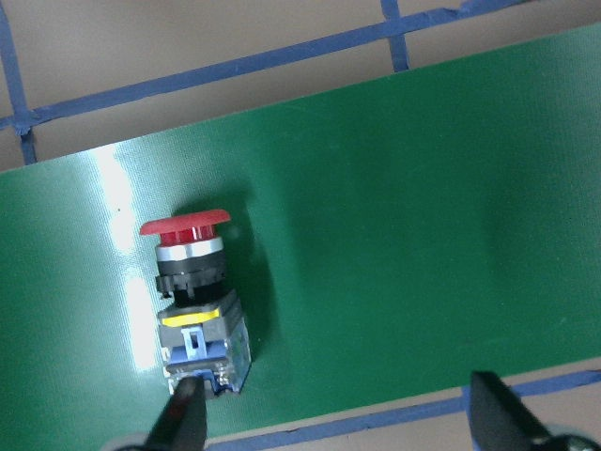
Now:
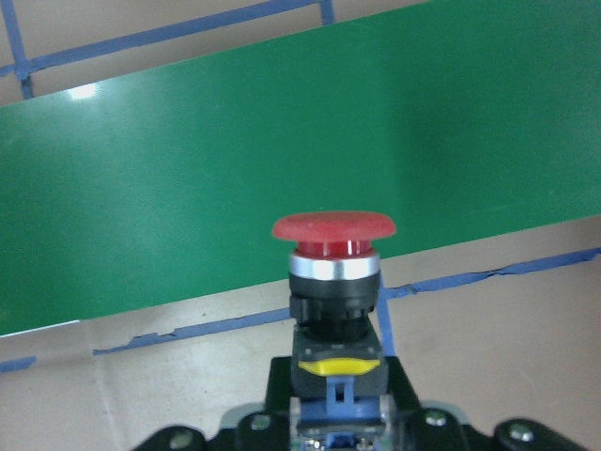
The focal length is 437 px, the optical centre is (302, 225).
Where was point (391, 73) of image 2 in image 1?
[504, 125]
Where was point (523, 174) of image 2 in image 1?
out of view
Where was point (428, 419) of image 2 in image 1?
on the gripper
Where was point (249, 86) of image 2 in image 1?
[317, 144]
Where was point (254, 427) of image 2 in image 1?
on the gripper
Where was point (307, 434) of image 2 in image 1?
moved
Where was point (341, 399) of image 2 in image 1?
moved
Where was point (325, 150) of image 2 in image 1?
[417, 225]
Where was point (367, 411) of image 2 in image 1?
moved
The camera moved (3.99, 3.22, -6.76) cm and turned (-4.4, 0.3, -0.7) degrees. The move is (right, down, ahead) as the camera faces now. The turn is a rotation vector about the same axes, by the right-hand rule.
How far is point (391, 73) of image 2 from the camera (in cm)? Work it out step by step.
In image 1: (504, 125)
Lens distortion: small
Without the rotation = (504, 125) rotated by (4.4, -0.3, 0.7) degrees = (507, 92)
Disparity in x = 507 − 391 = 116 px
Pixels from centre = 507 − 302 = 205 px
Depth = (focal length × move right − pixels from centre × move ahead) ÷ disparity = (437 × 3.99 − 205 × (-6.76)) ÷ 116 = (1743.63 − (-1385.8)) ÷ 116 = 3129.43 ÷ 116 = 27.0 cm
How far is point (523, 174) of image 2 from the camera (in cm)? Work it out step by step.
In image 1: out of view, so can't triangulate
Depth ≈ 27.4 cm
